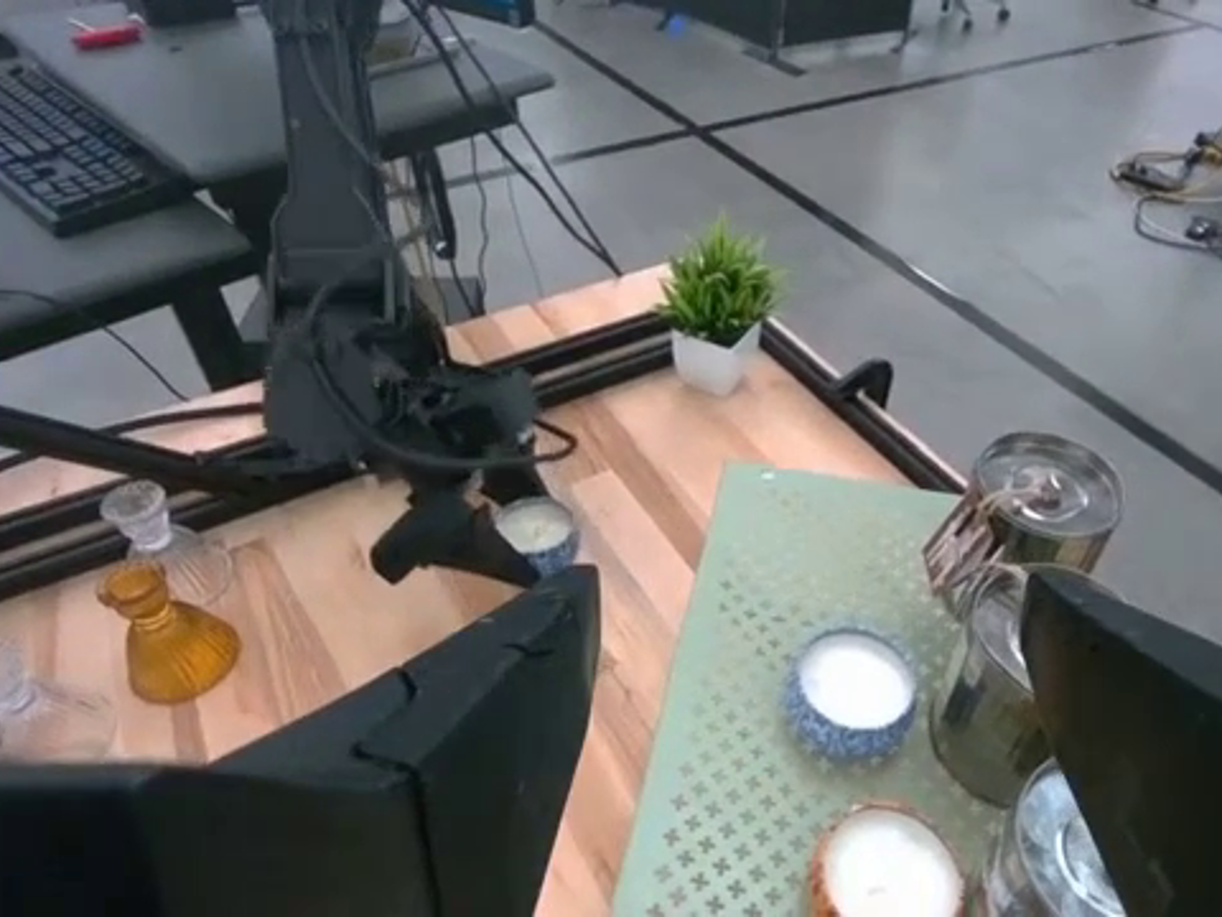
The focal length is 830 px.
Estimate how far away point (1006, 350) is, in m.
2.478
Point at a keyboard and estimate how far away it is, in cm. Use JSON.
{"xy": [77, 174], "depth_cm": 91.8}
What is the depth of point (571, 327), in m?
0.895
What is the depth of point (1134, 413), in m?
2.281
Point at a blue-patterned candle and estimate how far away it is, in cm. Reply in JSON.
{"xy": [851, 683], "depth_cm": 38.7}
